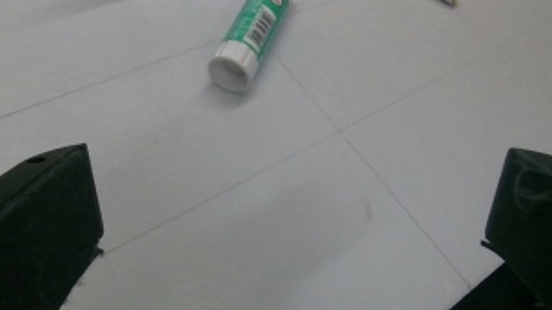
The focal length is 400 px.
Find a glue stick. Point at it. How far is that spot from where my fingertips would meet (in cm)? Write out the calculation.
Where the fingertips would meet: pixel (284, 178), depth ≈ 10.8 cm
Glue stick: pixel (253, 31), depth ≈ 21.9 cm
Forward = object depth − fingertip depth = 21.9 − 10.8 = 11.1 cm
Right of the fingertips ≈ -1.2 cm
Down from the fingertips ≈ -8.7 cm
Distance = √(forward² + right² + down²) = √(11.1² + (-1.2)² + (-8.7)²) = 14.2 cm
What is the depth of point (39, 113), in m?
0.204
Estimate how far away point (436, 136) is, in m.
0.235
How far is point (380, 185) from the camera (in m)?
0.214
